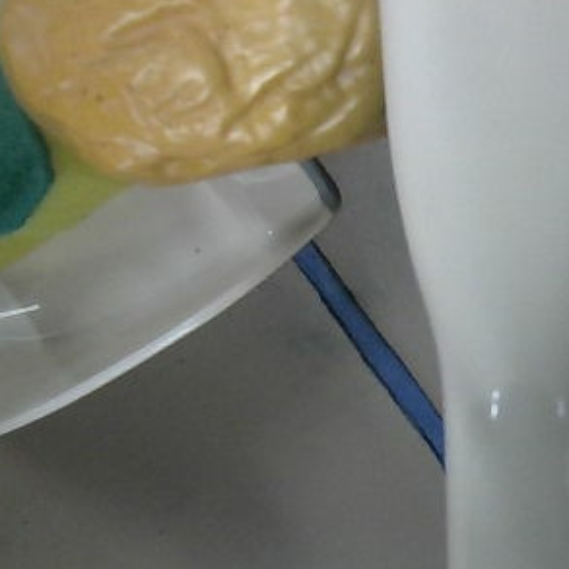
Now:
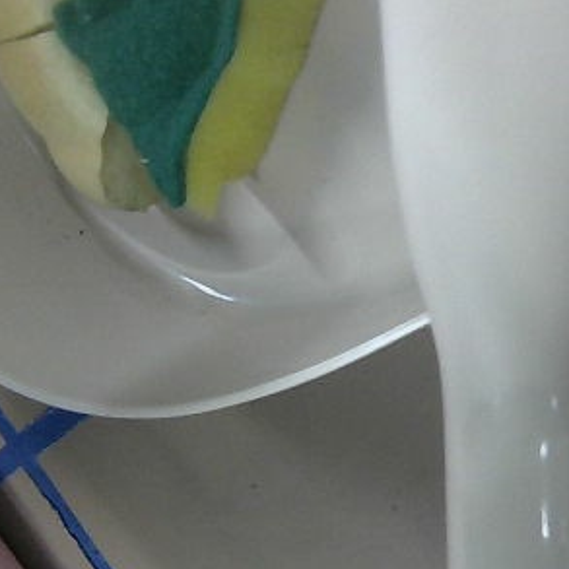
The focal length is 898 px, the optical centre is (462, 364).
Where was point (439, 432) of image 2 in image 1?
[193, 456]
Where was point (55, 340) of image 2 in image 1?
out of view
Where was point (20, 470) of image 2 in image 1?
out of view
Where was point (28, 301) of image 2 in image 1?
out of view
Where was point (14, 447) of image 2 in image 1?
out of view
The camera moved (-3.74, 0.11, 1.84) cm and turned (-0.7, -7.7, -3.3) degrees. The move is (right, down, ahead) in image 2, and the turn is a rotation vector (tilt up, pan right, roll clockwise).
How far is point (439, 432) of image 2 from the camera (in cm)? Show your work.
Same point in image 1: (193, 456)
Lens distortion: small
Corrected for the turn = (193, 456) rotated by (0.7, 7.7, 3.3) degrees = (316, 431)
Parallax in x = 316 - 439 = -123 px
Pixels from centre = 316 - 462 = -146 px
Depth = (focal length * move right - pixels from centre * move ahead) / parallax = (898 * (-3.74) - (-146) * 1.84) / (-123) = (-3358.52 - (-268.64)) / (-123) = -3089.88 / (-123) = 25.1 cm
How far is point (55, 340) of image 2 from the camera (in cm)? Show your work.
Same point in image 1: out of view, so can't triangulate
Estimated depth ≈ 22.5 cm
